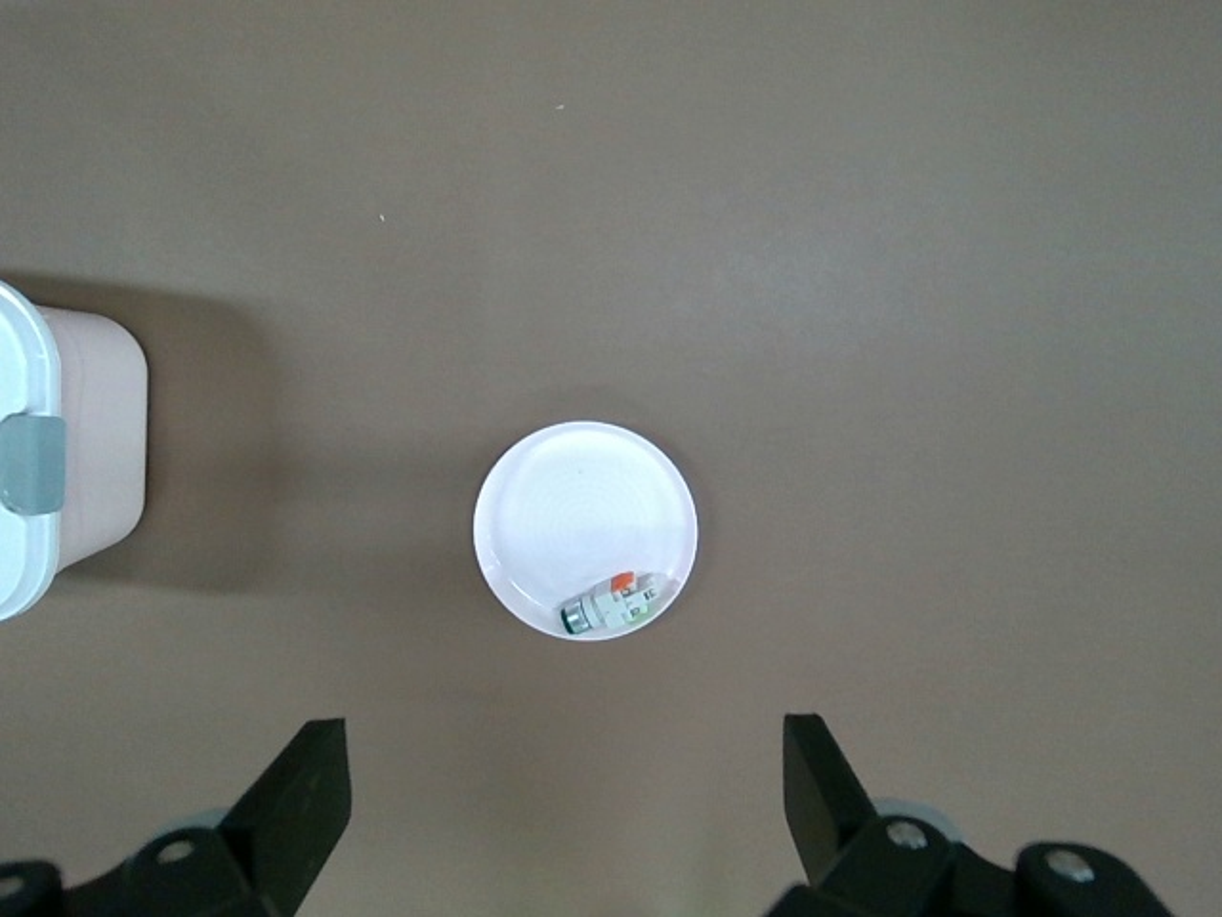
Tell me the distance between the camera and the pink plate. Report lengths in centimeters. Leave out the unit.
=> 61.9
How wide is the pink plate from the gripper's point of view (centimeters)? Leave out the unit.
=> 18.3
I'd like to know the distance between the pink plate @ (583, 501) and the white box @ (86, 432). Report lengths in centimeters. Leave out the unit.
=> 37.1
